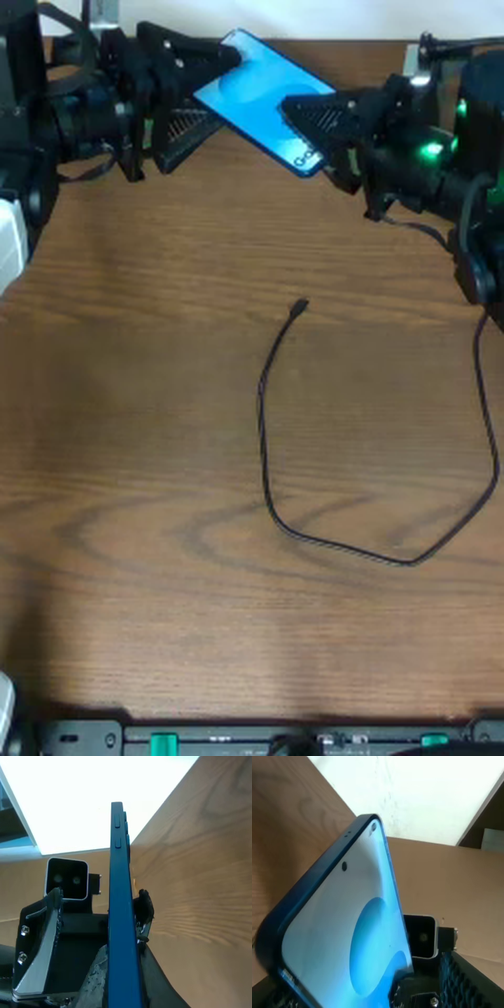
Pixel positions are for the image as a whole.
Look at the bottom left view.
closer: pixel (225, 768) or the phone at (118, 896): phone at (118, 896)
nearer to lens (pixel (74, 818) / pixel (74, 899)): pixel (74, 899)
pixel (228, 931) observed depth (cm): 41.4
pixel (21, 892) observed depth (cm): 82.8
depth at pixel (227, 814) (cm): 37.6
est. distance the phone at (118, 896) to pixel (74, 899) (cm): 14.8
camera depth of pixel (90, 811) (cm): 56.9
